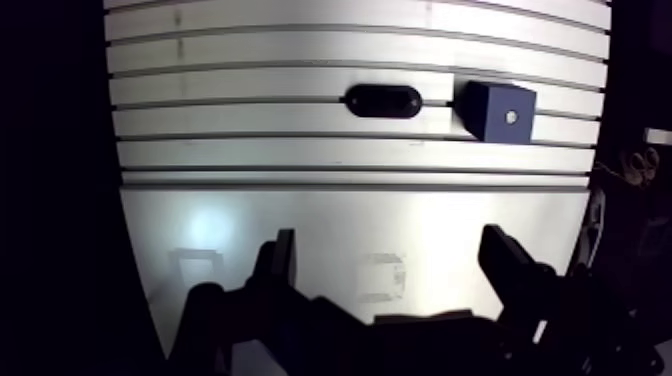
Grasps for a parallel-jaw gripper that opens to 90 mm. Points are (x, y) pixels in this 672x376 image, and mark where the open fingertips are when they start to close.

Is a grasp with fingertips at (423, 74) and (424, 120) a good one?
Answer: No

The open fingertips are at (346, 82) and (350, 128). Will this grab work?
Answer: No

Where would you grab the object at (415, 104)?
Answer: [[383, 122], [386, 78]]

